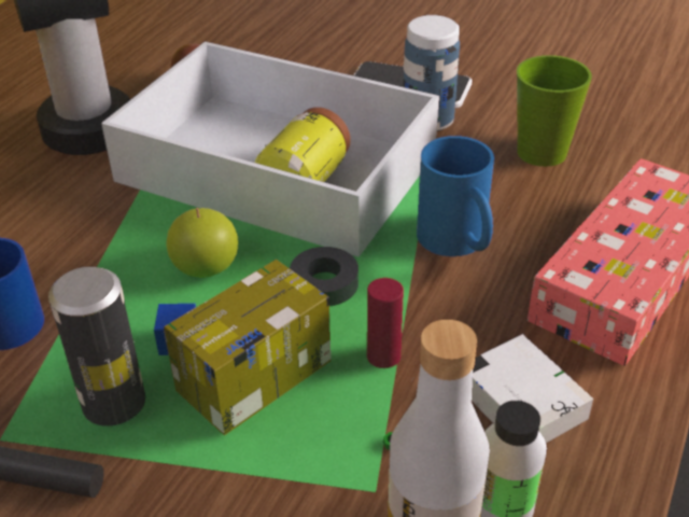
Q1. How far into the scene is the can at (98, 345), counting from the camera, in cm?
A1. The depth is 68.9 cm.

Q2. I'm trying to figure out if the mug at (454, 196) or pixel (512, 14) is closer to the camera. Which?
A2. The mug at (454, 196) sits closer.

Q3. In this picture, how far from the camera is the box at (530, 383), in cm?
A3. Depth: 75.0 cm.

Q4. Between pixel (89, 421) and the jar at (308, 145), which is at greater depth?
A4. The jar at (308, 145) is the more distant one.

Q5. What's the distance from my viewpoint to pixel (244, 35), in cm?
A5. Roughly 127.8 cm.

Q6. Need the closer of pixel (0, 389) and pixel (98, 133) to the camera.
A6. Pixel (0, 389) is closer to the camera.

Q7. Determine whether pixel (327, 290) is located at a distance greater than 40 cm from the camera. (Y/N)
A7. Y

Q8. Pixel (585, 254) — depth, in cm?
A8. Close to 82.8 cm.

